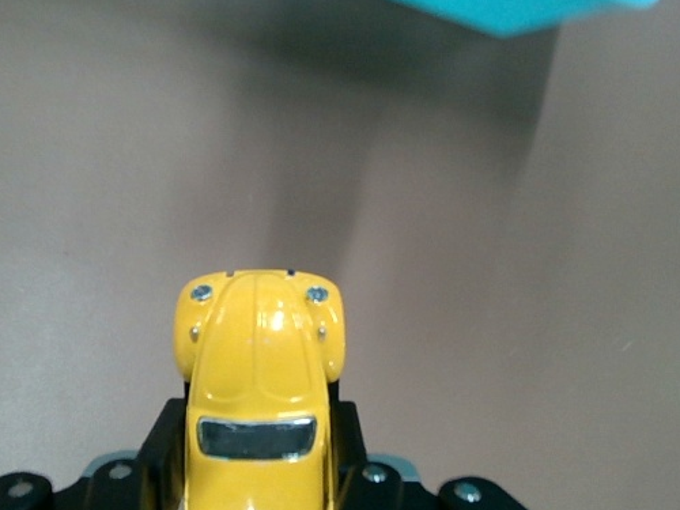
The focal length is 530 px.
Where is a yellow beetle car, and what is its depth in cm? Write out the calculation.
Pixel: (260, 348)
Opposite edges: (187, 416), (328, 416)
Size in pixels = 328 - 187 = 141 px
True size ≈ 3.7 cm
Depth = focal length × true size / size in pixels = 530 × 3.7 / 141 = 13.9 cm
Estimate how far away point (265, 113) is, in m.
0.30
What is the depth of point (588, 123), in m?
0.35
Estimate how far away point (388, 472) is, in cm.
11.6
